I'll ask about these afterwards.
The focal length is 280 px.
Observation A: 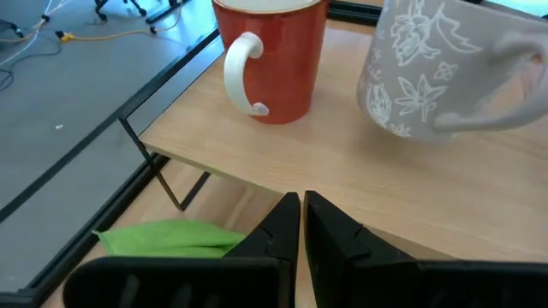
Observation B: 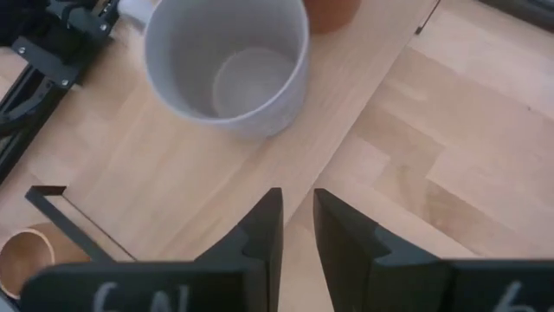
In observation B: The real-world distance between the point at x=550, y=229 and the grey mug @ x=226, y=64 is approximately 405 millimetres.
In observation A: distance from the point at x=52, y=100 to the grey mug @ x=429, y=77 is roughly 2627 millimetres
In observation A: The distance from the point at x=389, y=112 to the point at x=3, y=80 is 3145 millimetres.
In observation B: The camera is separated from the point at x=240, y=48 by 245 millimetres.
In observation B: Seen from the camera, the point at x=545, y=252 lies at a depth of 319 millimetres.
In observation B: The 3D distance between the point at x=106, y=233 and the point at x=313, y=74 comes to 237 millimetres.
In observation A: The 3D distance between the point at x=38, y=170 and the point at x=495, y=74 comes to 2161 millimetres.
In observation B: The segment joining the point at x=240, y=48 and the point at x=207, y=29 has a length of 43 millimetres.
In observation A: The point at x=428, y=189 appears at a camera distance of 236 millimetres.
